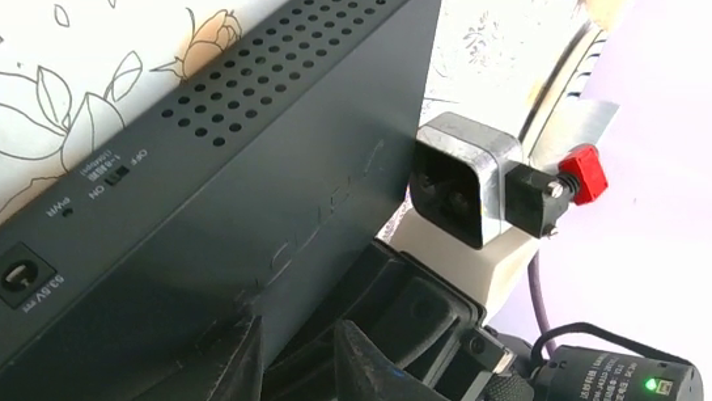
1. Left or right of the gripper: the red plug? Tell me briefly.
To bring the tool in line with the red plug, nudge it right.
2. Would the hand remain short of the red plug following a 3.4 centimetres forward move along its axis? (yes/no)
yes
